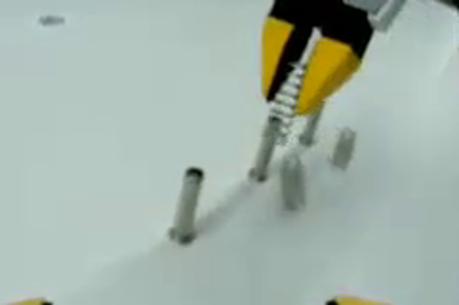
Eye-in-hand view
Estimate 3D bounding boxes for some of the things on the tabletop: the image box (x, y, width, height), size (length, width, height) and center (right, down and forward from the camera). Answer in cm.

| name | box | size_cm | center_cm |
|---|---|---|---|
| small metal cylinder | [170, 168, 34, 76] | [1.5, 1.2, 5.7] | [-2.7, 3.7, 25.1] |

